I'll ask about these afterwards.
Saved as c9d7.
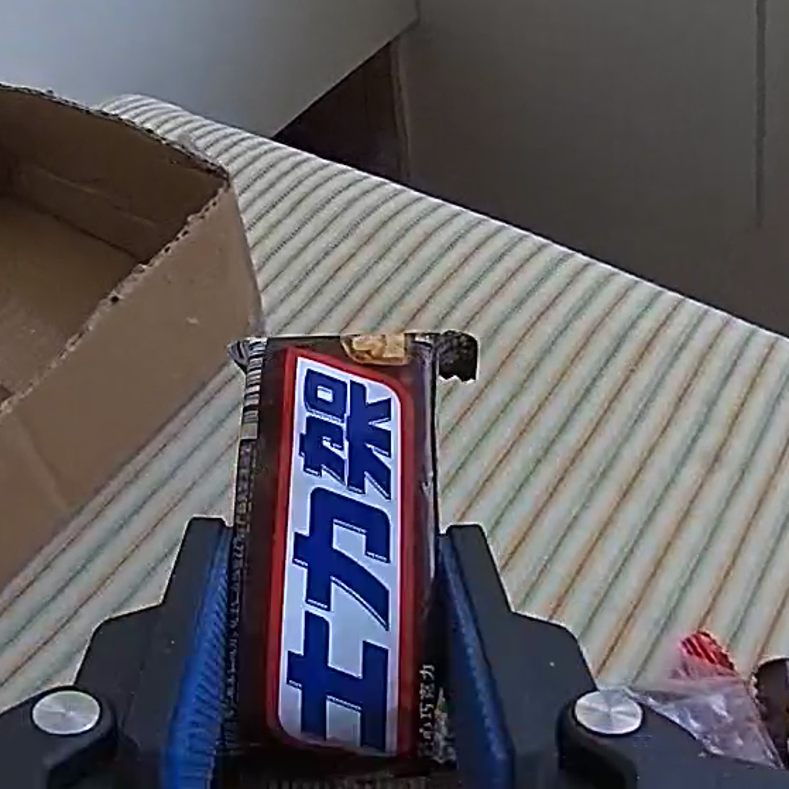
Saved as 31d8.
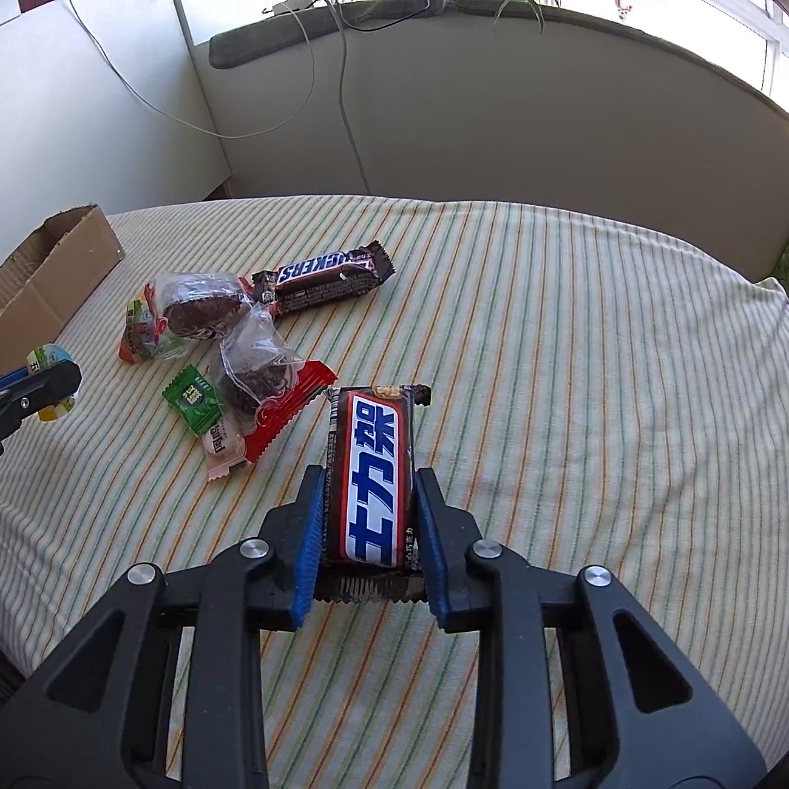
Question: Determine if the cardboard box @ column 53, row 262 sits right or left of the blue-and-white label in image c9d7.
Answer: Left.

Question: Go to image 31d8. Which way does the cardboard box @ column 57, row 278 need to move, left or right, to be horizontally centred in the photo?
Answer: Right.

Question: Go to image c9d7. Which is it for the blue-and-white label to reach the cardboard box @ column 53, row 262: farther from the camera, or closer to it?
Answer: Farther.

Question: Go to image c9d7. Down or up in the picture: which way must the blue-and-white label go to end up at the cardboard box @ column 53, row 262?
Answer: Up.

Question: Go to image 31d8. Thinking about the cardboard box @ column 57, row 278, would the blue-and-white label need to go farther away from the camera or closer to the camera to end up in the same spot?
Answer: Farther.

